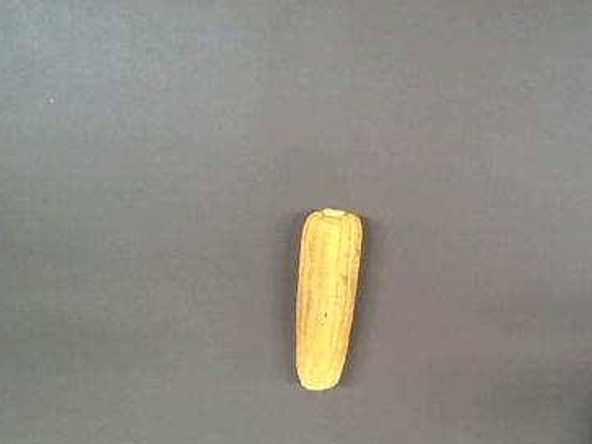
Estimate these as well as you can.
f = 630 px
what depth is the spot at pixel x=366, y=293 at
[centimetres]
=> The distance from the camera to the spot at pixel x=366, y=293 is 56 centimetres.
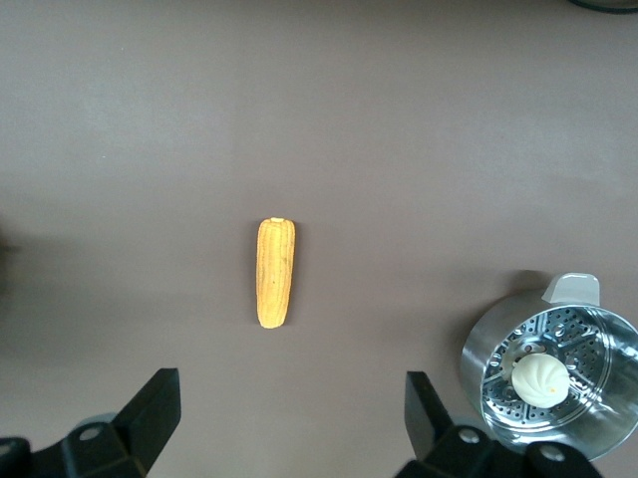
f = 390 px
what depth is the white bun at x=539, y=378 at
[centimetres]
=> The distance from the camera to the white bun at x=539, y=378 is 56 centimetres.
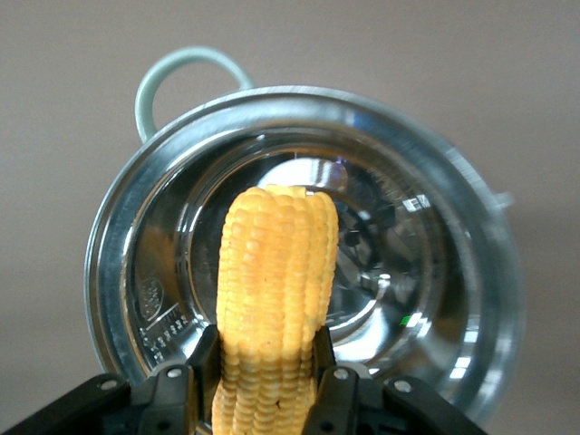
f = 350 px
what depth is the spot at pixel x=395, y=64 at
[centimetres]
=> The distance from the camera to the spot at pixel x=395, y=64 is 29 centimetres.
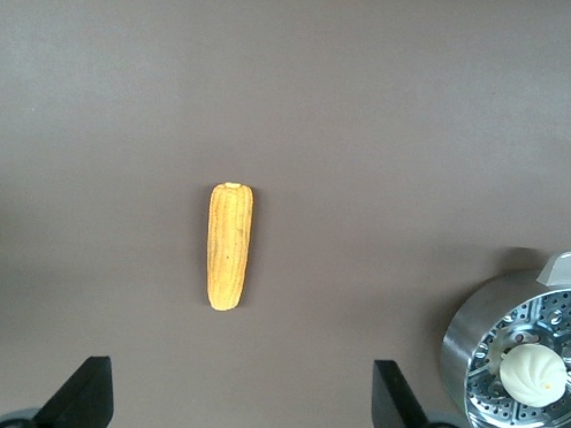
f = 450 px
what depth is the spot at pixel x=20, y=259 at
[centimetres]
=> The distance from the camera to the spot at pixel x=20, y=259 is 56 centimetres.
